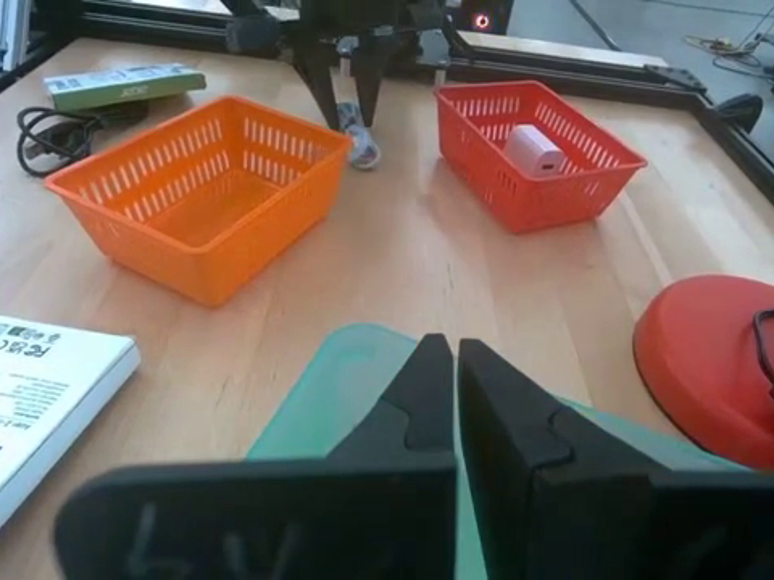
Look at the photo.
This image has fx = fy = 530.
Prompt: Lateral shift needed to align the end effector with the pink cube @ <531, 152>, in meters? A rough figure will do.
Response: 0.08 m right to line up with the pink cube @ <531, 152>.

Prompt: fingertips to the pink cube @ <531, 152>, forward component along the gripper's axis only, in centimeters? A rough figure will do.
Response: Still 34 cm.

